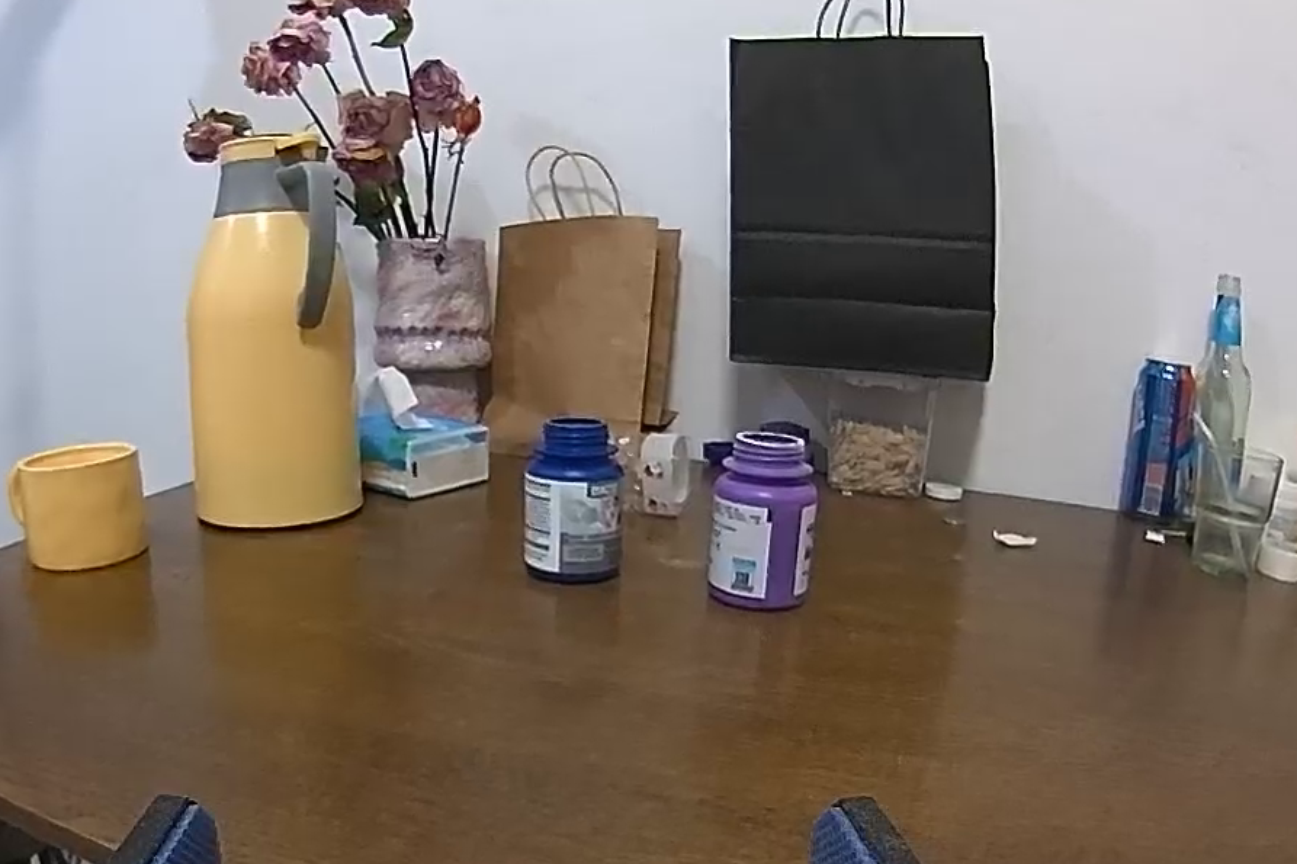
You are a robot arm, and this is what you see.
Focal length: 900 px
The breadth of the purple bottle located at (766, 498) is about six centimetres.
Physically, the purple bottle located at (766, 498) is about ten centimetres in length.
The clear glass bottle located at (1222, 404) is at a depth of sixty-seven centimetres.
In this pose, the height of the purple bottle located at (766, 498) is nine centimetres.
